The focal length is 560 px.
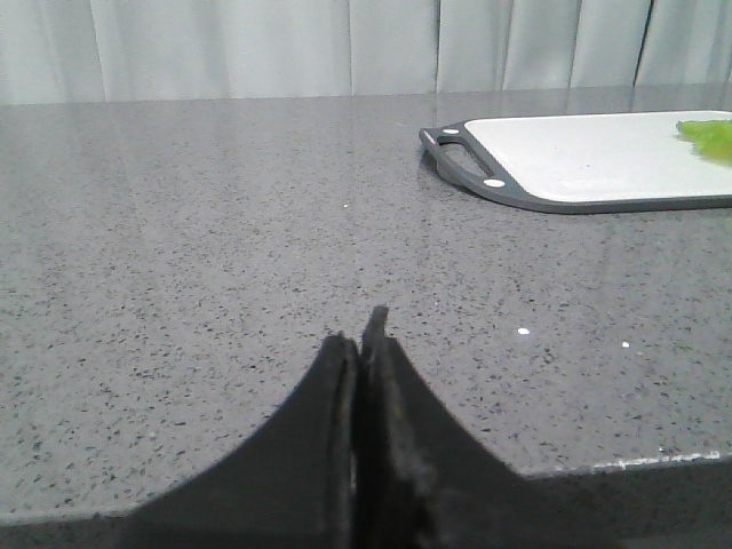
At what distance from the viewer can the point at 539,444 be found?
0.650ft

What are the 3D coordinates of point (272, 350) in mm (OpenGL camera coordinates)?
(-42, -45, -248)

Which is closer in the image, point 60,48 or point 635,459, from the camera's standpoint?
point 635,459

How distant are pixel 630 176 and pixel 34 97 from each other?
69.4cm

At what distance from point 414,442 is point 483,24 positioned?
0.74m

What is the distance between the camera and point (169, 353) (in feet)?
0.81

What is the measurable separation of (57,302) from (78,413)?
0.09 m

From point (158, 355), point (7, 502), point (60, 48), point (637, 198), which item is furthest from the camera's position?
point (60, 48)

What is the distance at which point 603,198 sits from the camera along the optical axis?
386 mm

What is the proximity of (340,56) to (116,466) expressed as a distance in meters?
0.63

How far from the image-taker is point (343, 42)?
72.0 centimetres

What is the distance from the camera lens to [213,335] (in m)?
0.26

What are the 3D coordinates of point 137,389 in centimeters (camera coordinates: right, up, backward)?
(-9.2, -5.6, -22.7)

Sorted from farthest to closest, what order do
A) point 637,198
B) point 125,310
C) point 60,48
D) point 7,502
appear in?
1. point 60,48
2. point 637,198
3. point 125,310
4. point 7,502

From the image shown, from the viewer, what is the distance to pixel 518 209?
0.39 meters

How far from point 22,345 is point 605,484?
0.25 meters

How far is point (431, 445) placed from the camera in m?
0.07

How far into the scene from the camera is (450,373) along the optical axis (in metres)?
0.23

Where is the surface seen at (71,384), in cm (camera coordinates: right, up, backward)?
(-12.0, -5.5, -23.0)

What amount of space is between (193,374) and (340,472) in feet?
0.57

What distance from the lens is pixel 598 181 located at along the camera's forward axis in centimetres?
41.9

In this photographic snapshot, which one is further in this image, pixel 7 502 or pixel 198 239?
pixel 198 239

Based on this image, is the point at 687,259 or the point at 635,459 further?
the point at 687,259
